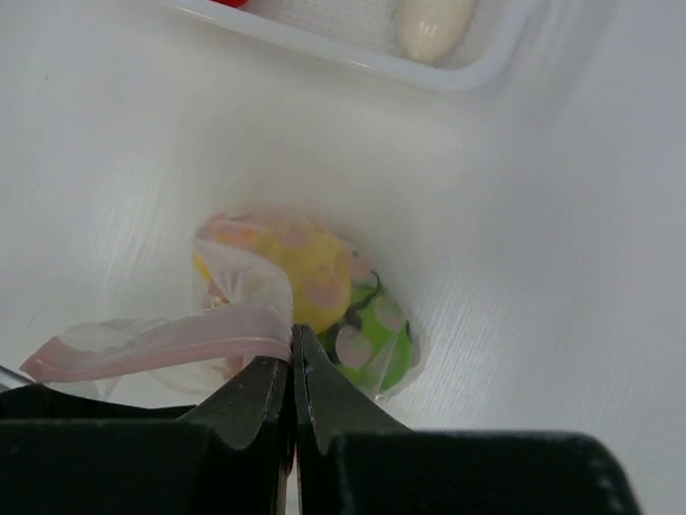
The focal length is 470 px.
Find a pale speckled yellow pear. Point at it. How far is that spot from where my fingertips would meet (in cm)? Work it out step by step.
Where the fingertips would meet: at (292, 332), depth ≈ 14.9 cm
Pale speckled yellow pear: at (438, 6), depth ≈ 32.9 cm
Forward = object depth − fingertip depth = 32.9 − 14.9 = 18.0 cm
Right of the fingertips ≈ 9.9 cm
Down from the fingertips ≈ -20.6 cm
Distance = √(forward² + right² + down²) = √(18.0² + 9.9² + (-20.6)²) = 29.1 cm
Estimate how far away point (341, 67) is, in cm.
39.5
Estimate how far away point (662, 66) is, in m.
0.362
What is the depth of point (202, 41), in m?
0.412
